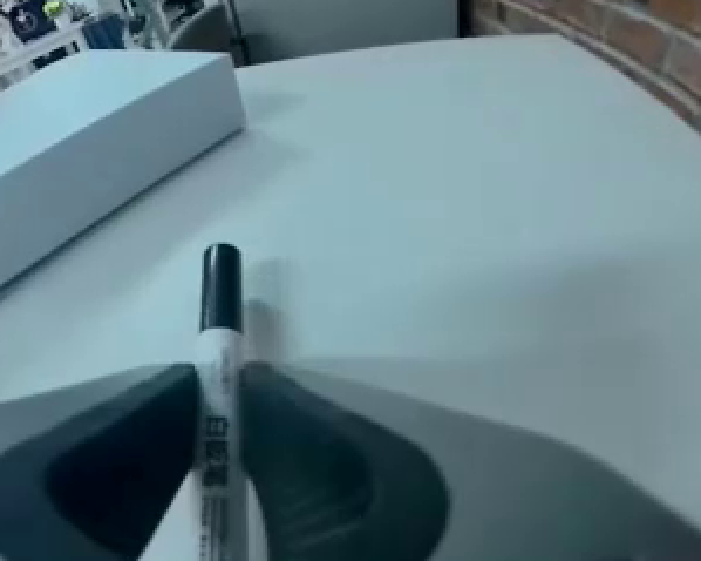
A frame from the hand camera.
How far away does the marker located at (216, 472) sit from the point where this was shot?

approximately 10 cm

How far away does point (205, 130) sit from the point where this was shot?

approximately 22 cm

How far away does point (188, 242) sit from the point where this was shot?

approximately 18 cm

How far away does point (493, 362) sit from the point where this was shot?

approximately 14 cm

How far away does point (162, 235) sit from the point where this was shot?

approximately 18 cm

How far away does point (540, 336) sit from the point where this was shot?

approximately 14 cm

